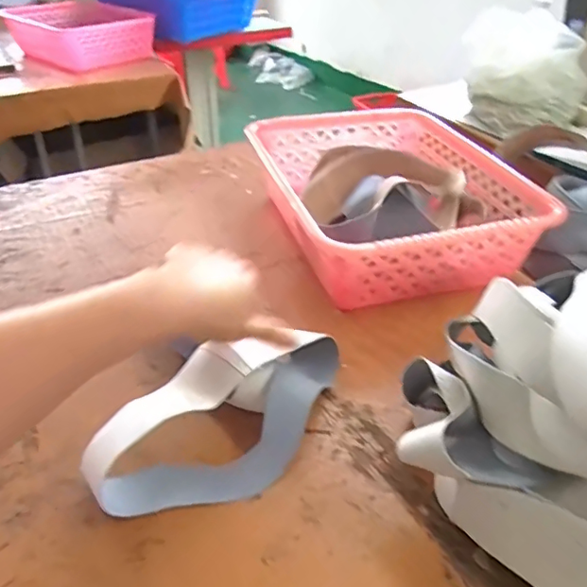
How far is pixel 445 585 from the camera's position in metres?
0.414

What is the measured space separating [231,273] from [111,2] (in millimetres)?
1481

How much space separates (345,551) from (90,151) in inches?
58.91

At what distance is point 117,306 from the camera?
0.341 metres

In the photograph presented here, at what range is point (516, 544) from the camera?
39.0 centimetres

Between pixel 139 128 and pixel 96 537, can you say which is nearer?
pixel 96 537

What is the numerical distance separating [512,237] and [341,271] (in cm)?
21.7

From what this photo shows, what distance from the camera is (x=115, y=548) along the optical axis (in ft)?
1.405

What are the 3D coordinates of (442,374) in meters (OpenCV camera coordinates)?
(0.129, 0.070, 0.470)

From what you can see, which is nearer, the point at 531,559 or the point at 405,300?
the point at 531,559

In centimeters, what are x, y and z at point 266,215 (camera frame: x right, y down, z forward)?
(-4.4, -12.5, 86.0)

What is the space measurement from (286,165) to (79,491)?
2.008ft

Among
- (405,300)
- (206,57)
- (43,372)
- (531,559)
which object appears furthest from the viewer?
(206,57)

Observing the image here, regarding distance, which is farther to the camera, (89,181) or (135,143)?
(135,143)

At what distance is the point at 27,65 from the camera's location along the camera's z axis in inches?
55.38

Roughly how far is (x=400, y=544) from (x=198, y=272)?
10.68 inches

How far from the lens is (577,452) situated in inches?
16.00

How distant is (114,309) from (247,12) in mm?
1577

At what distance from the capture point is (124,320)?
1.137ft

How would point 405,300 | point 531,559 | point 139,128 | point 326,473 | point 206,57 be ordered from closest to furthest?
point 531,559, point 326,473, point 405,300, point 139,128, point 206,57

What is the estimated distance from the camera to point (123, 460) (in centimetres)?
49.1

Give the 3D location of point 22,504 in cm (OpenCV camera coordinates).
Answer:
(-23.2, 18.0, 46.4)

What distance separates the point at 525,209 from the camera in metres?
0.705
